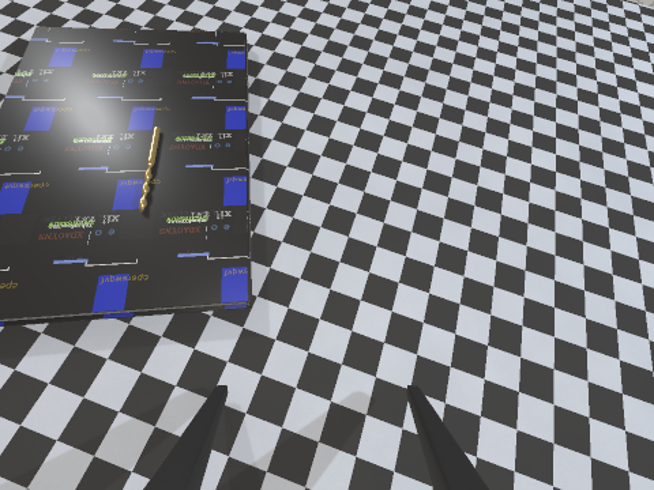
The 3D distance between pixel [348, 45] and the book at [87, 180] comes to 193mm.
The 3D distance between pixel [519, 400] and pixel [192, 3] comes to 323mm.
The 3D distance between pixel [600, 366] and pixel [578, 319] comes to 22mm.
